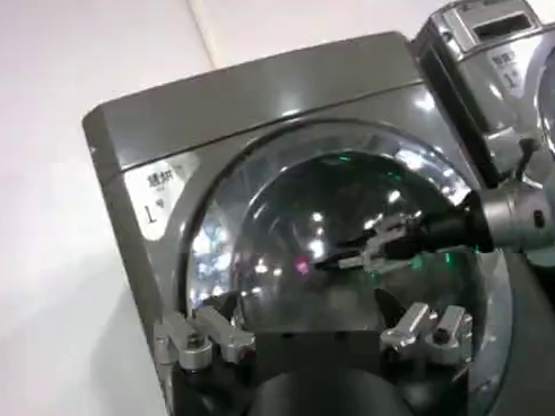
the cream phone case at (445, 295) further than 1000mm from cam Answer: I can't answer that: there isn't a cream phone case in the photo.
